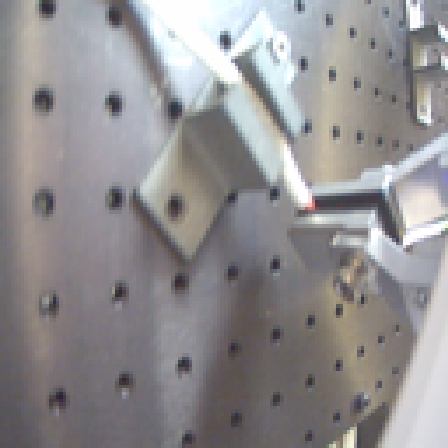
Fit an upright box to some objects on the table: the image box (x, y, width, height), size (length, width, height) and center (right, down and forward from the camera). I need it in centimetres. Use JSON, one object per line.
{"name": "metal angle bracket", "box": [136, 14, 168, 248], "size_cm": [8.8, 3.0, 2.9], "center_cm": [0.8, -3.1, 13.9]}

